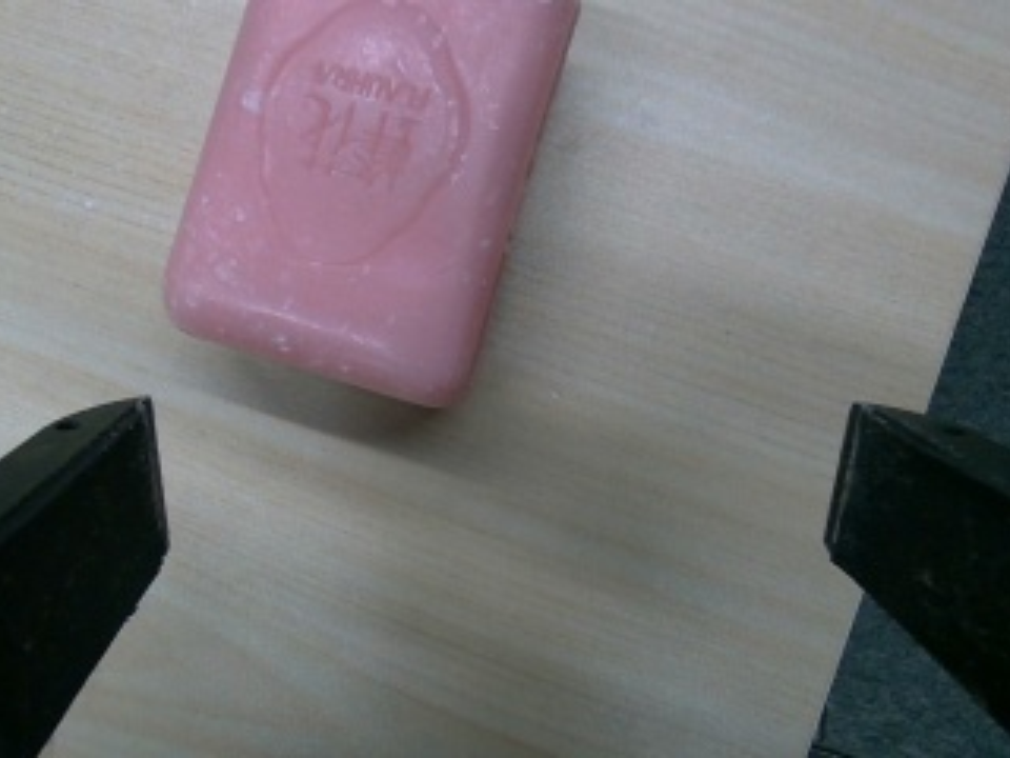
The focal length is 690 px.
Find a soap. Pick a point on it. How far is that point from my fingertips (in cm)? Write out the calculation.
Where the fingertips would meet: at (488, 418), depth ~ 11.2 cm
Soap: at (377, 178), depth ~ 10.7 cm
Ahead = object depth - fingertip depth = 10.7 - 11.2 = -0.5 cm
Right of the fingertips ~ -1.8 cm
Down from the fingertips ~ -3.8 cm
Total distance = sqrt(ahead**2 + right**2 + down**2) = sqrt((-0.5)**2 + (-1.8)**2 + (-3.8)**2) = 4.2 cm
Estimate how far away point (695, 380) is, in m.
0.132
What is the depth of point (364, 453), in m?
0.135
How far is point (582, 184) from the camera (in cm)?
13.3
